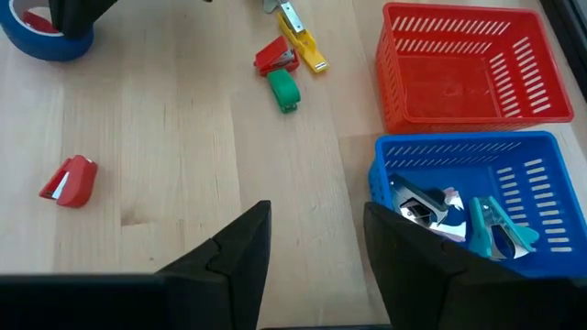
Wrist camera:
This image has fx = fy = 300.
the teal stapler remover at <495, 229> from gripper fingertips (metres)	0.218
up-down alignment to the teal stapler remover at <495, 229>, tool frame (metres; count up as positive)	-0.084
